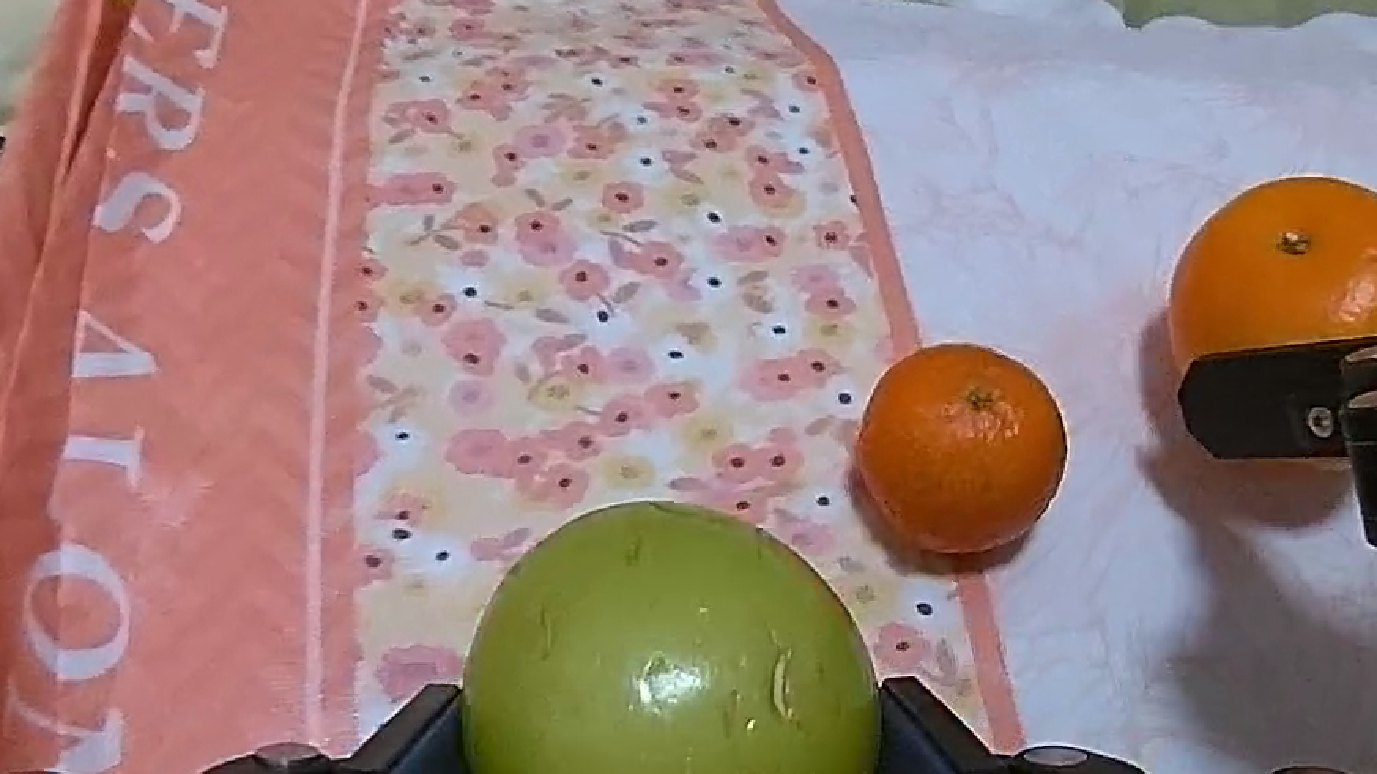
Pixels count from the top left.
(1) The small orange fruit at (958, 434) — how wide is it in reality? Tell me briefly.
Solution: About 1.4 inches across.
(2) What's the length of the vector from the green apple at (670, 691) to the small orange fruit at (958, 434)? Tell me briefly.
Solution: Approximately 3.3 inches.
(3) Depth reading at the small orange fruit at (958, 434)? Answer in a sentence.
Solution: The camera is 7.5 inches from the small orange fruit at (958, 434).
